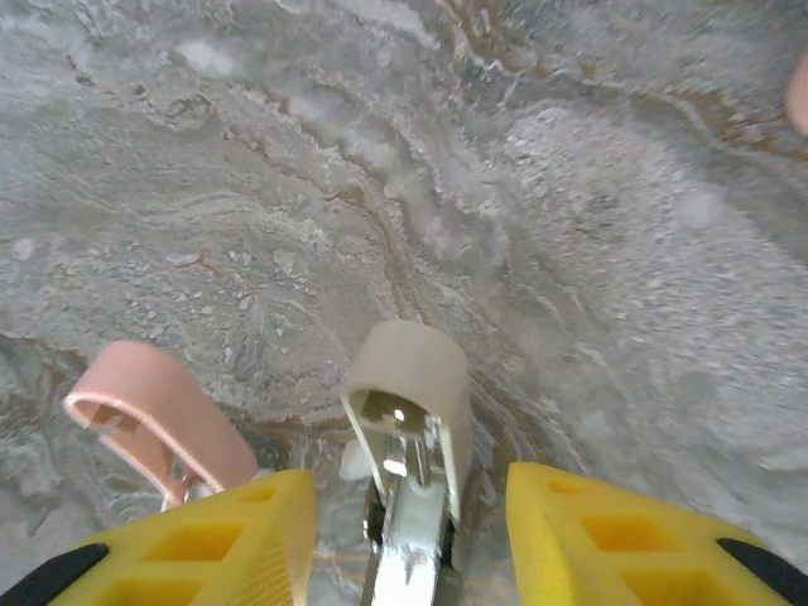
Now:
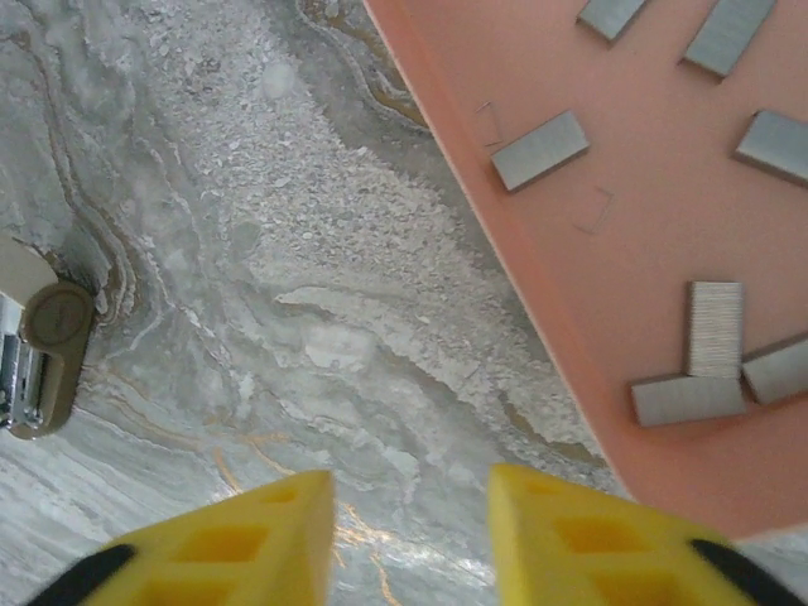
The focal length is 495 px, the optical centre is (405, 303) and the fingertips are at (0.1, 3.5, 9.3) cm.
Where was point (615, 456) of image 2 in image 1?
out of view
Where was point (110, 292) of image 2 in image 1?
[498, 475]
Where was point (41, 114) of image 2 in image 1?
[380, 269]
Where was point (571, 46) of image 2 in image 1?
out of view
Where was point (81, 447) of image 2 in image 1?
out of view
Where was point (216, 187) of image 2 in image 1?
[639, 333]
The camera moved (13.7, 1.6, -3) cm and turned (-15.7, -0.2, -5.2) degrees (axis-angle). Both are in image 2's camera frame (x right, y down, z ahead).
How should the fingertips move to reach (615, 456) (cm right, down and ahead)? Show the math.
Same point in image 1: out of view, so can't triangulate
Depth: about 13.2 cm
Right of the camera = (x - centre x) * depth / focal length = (615 - 405) * 13.2 / 495 = 5.6 cm
Down from the camera = (y - centre y) * depth / focal length = (456 - 303) * 13.2 / 495 = 4.1 cm
Offset = (right, down, depth) - fingertips = (5.6, 4.1, 13.2) - (0.1, 3.5, 9.3) = (5.5, 0.6, 3.9) cm
Between the fingers? no
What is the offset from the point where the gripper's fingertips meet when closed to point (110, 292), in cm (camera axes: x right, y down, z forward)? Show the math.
Same point in image 1: (498, 475)
Lens distortion: small
Corrected for the turn = (498, 475) rotated by (15.7, 0.2, 5.2) degrees = (485, 340)
Shift in x = 485 - 110 = 375 px
Pixels from centre = 485 - 405 = 80 px
Depth = (focal length * move right - pixels from centre * move ahead) / shift = (495 * 13.7 - 80 * (-3)) / 375 = (6781.5 - (-240)) / 375 = 7021.5 / 375 = 18.7 cm
Right of the camera: about -11.3 cm
Down from the camera: about -0.4 cm
Offset = (right, down, depth) - fingertips = (-11.3, -0.4, 18.7) - (0.1, 3.5, 9.3) = (-11.4, -3.9, 9.4) cm
Between the fingers? no
